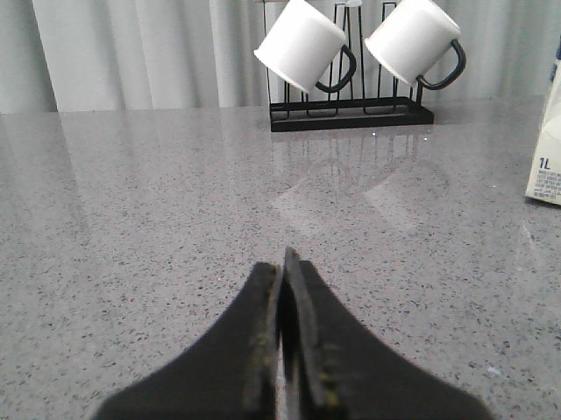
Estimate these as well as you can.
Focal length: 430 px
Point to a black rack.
(351, 114)
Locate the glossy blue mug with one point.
Glossy blue mug not found
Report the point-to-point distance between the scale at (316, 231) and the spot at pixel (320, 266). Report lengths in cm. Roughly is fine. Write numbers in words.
No scale visible
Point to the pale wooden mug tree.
Not in view
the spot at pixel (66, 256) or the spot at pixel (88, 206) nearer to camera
The spot at pixel (66, 256)
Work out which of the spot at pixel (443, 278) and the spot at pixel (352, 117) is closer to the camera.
The spot at pixel (443, 278)
